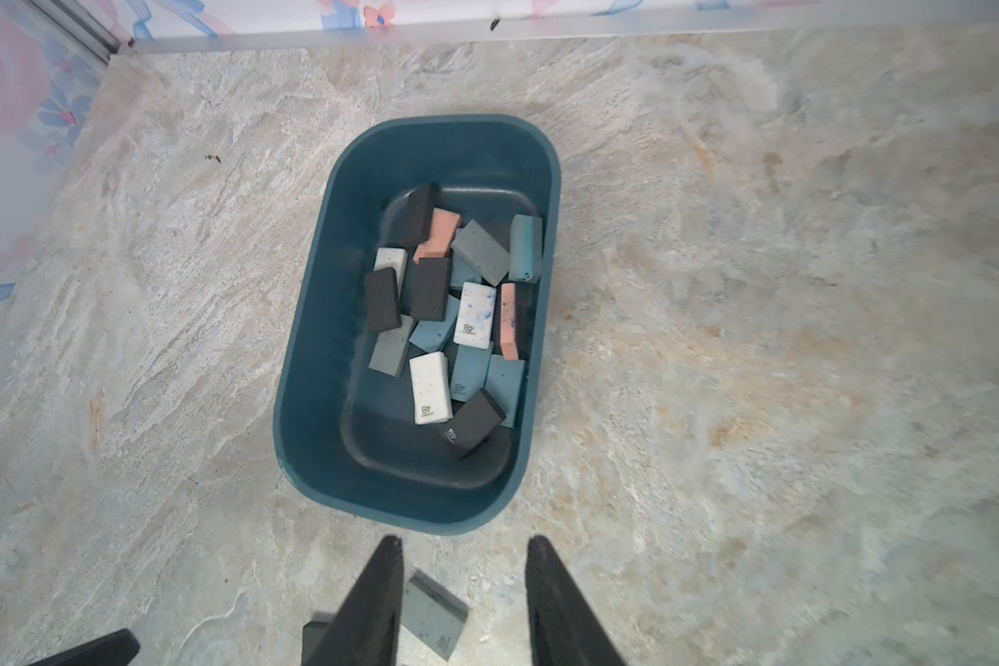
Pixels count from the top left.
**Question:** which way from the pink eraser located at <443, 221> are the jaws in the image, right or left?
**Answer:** right

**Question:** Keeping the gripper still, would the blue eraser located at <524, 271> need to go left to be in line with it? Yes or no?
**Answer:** yes

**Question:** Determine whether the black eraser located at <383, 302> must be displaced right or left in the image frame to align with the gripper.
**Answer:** right

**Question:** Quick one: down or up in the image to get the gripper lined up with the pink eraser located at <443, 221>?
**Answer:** up

